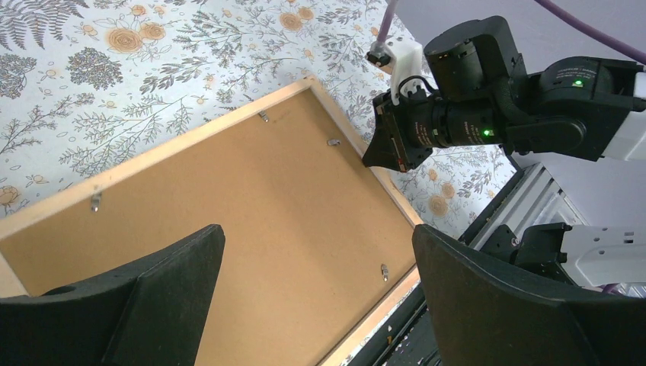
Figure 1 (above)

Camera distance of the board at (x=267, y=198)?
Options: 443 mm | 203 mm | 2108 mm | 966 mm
443 mm

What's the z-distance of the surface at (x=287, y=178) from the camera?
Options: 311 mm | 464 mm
464 mm

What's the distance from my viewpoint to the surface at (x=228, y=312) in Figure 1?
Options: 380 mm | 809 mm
380 mm

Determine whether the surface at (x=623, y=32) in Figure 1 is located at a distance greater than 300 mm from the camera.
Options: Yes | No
Yes

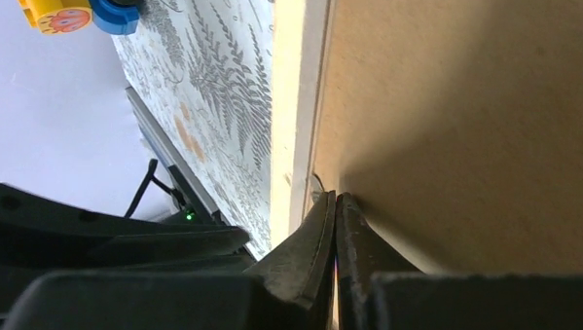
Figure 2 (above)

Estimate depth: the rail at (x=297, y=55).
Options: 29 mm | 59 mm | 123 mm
123 mm

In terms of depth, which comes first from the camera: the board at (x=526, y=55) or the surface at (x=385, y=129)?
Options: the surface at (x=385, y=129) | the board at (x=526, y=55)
the board at (x=526, y=55)

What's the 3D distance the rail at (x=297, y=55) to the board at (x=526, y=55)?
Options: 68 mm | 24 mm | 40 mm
68 mm

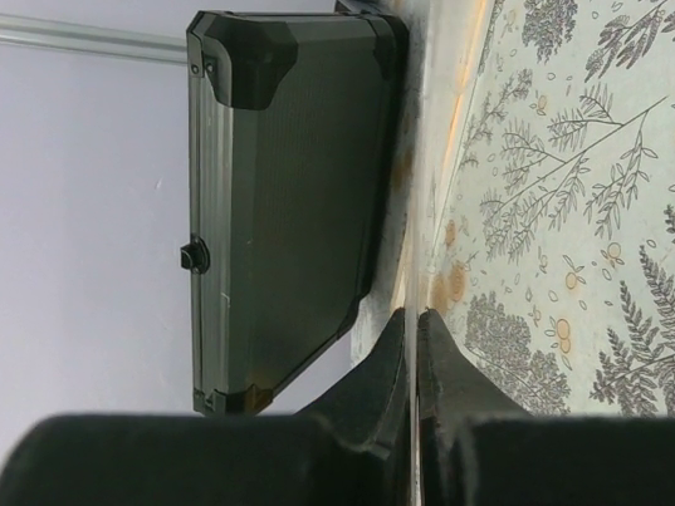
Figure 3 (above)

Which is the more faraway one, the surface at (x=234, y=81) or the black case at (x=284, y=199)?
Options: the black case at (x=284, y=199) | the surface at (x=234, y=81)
the black case at (x=284, y=199)

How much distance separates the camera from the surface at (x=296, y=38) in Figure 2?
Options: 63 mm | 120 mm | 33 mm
120 mm

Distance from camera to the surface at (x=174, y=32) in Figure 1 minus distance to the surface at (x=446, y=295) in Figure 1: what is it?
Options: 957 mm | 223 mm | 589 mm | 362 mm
362 mm

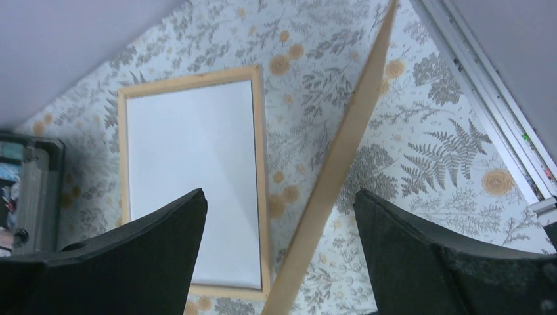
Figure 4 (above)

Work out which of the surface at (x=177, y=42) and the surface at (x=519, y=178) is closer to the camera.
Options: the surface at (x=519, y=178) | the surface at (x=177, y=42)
the surface at (x=519, y=178)

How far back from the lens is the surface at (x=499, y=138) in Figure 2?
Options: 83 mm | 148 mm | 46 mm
83 mm

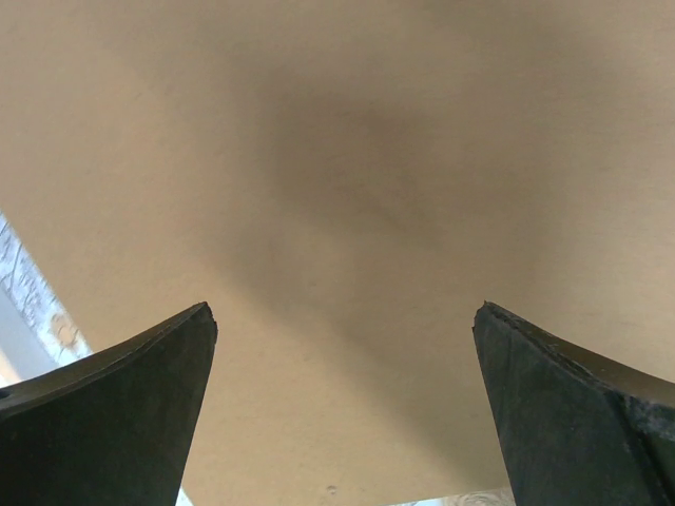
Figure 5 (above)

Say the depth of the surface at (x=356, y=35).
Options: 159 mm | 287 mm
159 mm

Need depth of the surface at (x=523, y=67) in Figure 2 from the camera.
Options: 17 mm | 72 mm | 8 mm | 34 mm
72 mm

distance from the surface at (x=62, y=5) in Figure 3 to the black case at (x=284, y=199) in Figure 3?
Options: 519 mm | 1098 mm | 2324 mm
519 mm

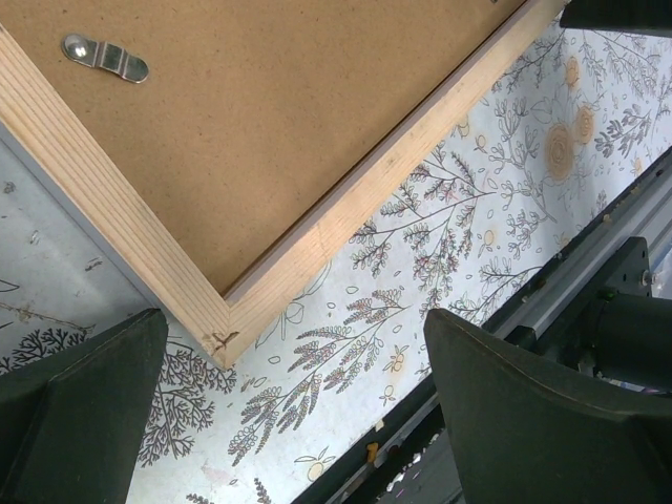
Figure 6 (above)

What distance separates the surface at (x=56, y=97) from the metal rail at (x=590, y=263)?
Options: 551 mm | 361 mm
361 mm

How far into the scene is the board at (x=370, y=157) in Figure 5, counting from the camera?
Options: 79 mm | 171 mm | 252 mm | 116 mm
171 mm

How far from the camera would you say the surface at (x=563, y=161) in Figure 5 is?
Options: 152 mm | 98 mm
152 mm

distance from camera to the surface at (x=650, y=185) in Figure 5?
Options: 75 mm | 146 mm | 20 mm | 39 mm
146 mm

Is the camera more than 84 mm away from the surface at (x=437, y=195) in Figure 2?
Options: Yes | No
Yes

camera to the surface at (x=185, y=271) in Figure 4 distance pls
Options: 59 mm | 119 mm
119 mm

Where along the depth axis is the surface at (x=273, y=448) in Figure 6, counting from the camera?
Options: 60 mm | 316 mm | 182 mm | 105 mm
182 mm

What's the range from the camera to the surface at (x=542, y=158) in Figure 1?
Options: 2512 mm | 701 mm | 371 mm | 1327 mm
701 mm

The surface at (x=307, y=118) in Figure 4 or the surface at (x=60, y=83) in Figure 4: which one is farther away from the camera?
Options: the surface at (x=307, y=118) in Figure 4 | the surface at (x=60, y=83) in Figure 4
the surface at (x=60, y=83) in Figure 4

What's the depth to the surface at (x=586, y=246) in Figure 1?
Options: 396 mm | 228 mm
396 mm

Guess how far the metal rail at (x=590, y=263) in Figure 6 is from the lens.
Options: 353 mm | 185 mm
353 mm

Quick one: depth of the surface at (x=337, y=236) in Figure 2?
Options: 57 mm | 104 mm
104 mm

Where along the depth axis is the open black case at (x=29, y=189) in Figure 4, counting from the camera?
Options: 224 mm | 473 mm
473 mm

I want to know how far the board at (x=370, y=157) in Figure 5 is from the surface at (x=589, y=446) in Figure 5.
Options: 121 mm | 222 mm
121 mm

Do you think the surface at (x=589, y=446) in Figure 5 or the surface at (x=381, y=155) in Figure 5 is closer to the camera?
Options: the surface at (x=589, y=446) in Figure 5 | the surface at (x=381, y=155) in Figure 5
the surface at (x=589, y=446) in Figure 5

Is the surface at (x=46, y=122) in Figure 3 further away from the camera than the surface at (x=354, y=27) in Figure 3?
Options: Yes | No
Yes

